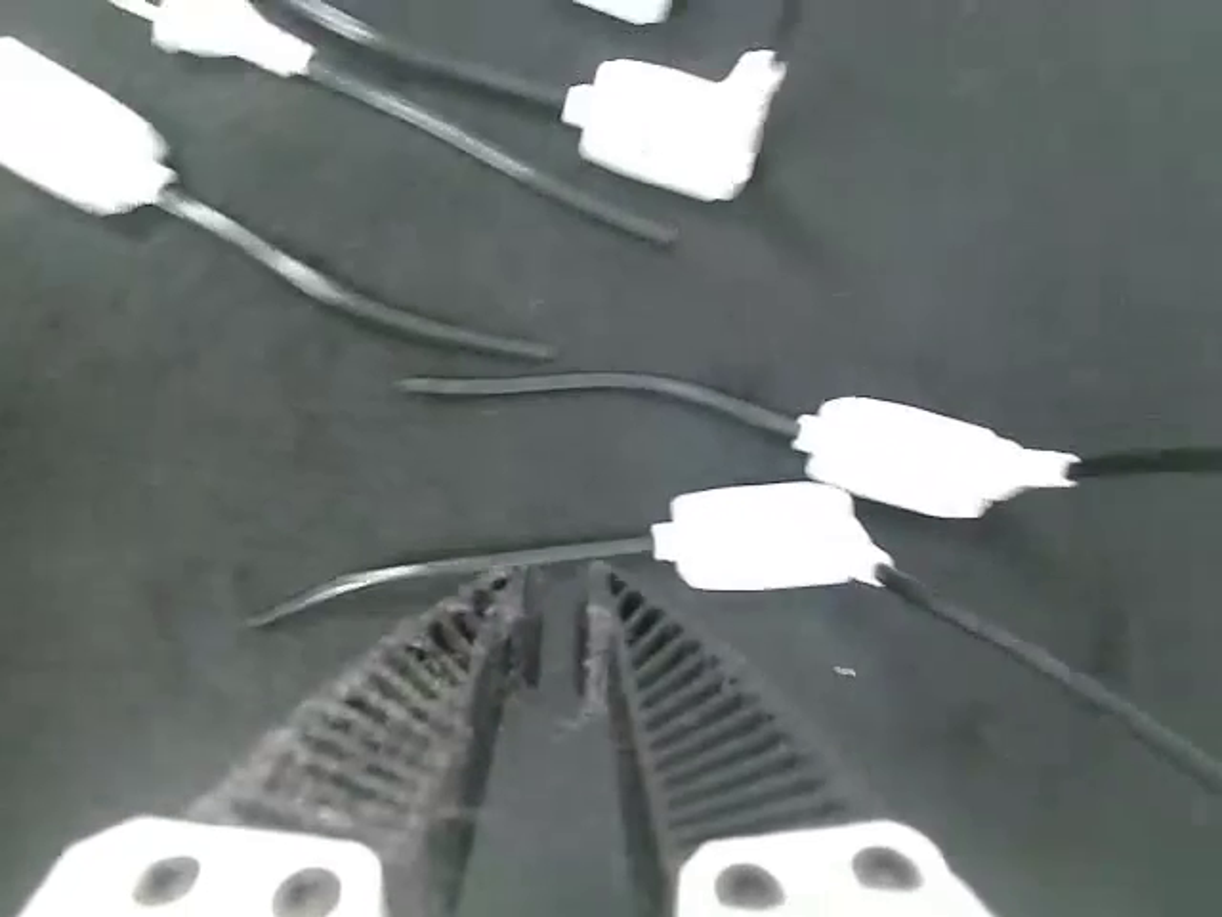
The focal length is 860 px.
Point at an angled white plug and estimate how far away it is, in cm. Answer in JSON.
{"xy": [673, 127], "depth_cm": 27.3}
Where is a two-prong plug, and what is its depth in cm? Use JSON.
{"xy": [220, 31], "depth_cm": 26.7}
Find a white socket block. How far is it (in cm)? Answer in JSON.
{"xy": [77, 134], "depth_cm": 26.2}
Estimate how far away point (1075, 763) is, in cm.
28.9
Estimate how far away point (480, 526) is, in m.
0.272
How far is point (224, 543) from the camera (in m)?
0.267
